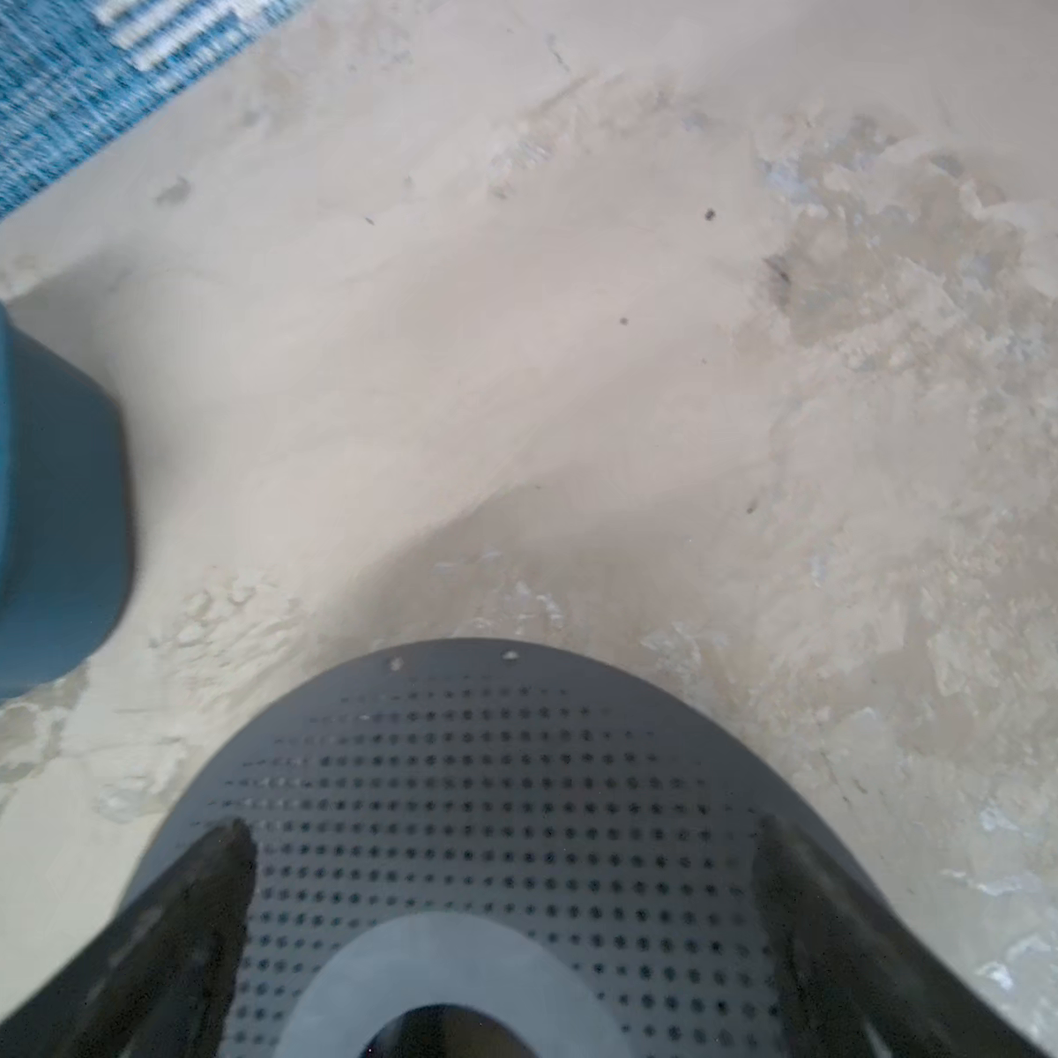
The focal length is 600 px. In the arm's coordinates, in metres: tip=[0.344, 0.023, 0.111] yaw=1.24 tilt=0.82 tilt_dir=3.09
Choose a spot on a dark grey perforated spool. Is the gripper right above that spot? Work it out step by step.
Dark grey perforated spool: at (493, 780)
Spot straight below the gripper: (552, 823)
Error right in the picture ≈ -0.013 m
Error up in the picture ≈ 0.008 m
Picture right, in the arm's axes = (cos(yaw), sin(yaw)) = (cos(1.24), sin(1.24)) = (0.325, 0.946)
Picture up, in the arm's axes = (-sin(yaw), cos(yaw)) = (-0.946, 0.325)
Move = error right × picture right + error up × picture up = -0.013 × (0.325, 0.946) + 0.008 × (-0.946, 0.325) = (-0.012, -0.010) m
Target = tip + move = (0.344, 0.023) + (-0.012, -0.010) = (0.332, 0.013) m
Length of the move = √((-0.012)² + (-0.010)²) = 0.016 m
Lined up (within 0.02 m)? 0.016 < 0.02, so yes
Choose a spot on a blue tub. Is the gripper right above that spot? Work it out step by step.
Blue tub: at (17, 534)
Spot straight below the gripper: (552, 823)
Error right in the picture ≈ -0.185 m
Error up in the picture ≈ 0.080 m
Picture right, in the arm's axes = (cos(yaw), sin(yaw)) = (cos(1.24), sin(1.24)) = (0.325, 0.946)
Picture up, in the arm's axes = (-sin(yaw), cos(yaw)) = (-0.946, 0.325)
Move = error right × picture right + error up × picture up = -0.185 × (0.325, 0.946) + 0.080 × (-0.946, 0.325) = (-0.136, -0.149) m
Target = tip + move = (0.344, 0.023) + (-0.136, -0.149) = (0.208, -0.126) m
Length of the move = √((-0.136)² + (-0.149)²) = 0.202 m
Lined up (within 0.02 m)? 0.202 ≥ 0.02, so no
